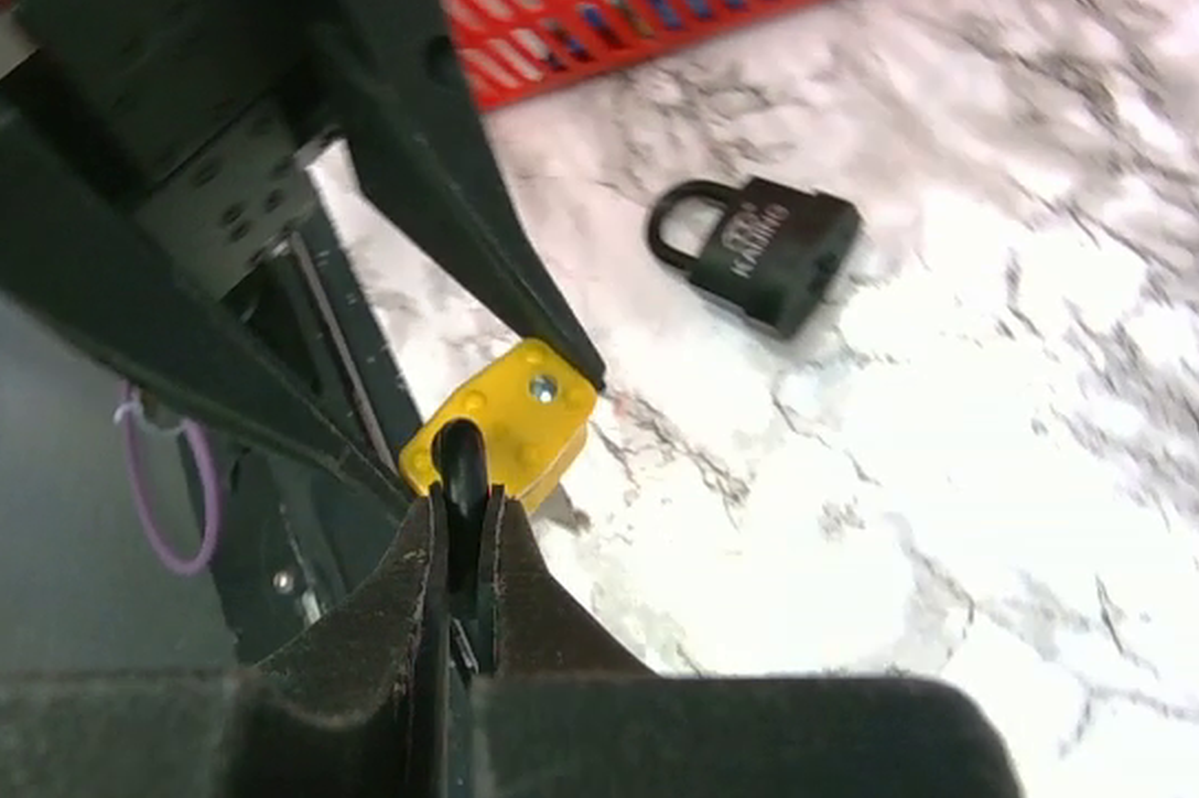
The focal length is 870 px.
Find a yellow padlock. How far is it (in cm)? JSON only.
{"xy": [532, 406], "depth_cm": 18.6}
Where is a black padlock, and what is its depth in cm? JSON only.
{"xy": [781, 241], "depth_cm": 33.5}
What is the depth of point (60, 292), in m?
0.13
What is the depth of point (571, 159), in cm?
43.8
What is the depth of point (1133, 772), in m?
0.26
